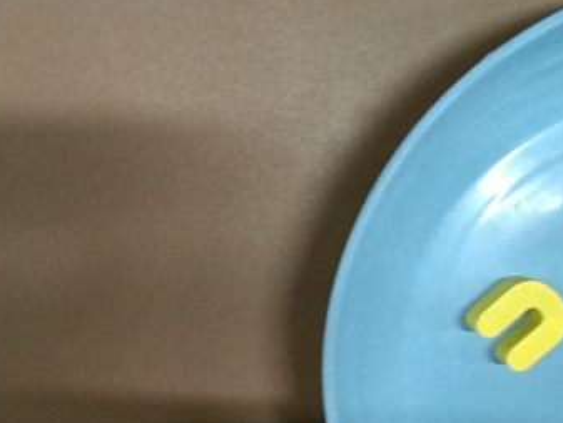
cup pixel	not found
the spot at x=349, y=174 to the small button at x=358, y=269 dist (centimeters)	no small button visible
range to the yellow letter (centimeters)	20
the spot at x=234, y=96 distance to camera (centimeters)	19
